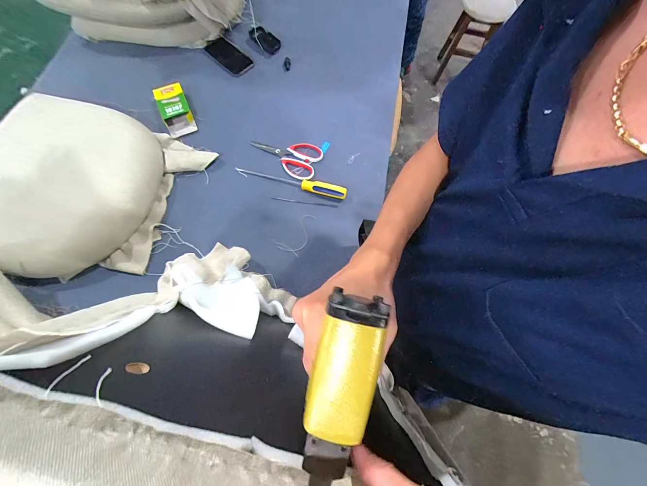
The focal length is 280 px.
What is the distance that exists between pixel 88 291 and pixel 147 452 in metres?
0.606

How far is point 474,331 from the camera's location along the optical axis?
0.785 ft

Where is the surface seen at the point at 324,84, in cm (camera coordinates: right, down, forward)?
(0.3, -58.8, 105.2)

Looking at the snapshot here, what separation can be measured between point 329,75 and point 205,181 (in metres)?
0.662

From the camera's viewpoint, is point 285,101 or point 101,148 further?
point 285,101

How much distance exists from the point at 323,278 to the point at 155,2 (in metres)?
0.914

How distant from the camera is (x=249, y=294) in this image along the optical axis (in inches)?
21.16

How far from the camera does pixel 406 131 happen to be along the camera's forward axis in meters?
1.750

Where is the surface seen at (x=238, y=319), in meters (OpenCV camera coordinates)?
(-0.155, 0.138, 0.513)

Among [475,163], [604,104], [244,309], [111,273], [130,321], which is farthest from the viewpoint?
[111,273]

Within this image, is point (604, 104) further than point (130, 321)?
No

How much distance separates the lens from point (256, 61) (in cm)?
88.1

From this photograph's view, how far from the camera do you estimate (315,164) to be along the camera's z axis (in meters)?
0.740

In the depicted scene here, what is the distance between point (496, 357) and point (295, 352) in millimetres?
300

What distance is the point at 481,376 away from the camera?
0.257 metres

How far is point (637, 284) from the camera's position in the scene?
14.3 cm

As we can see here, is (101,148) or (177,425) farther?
(101,148)

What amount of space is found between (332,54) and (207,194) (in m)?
0.883

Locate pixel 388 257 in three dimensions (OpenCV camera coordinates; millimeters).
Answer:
(64, 14, 280)

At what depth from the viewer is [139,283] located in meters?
0.636

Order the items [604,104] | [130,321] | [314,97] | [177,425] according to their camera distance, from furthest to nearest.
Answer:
[314,97], [130,321], [177,425], [604,104]

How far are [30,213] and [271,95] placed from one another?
27.66 inches

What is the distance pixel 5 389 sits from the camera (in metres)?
0.194
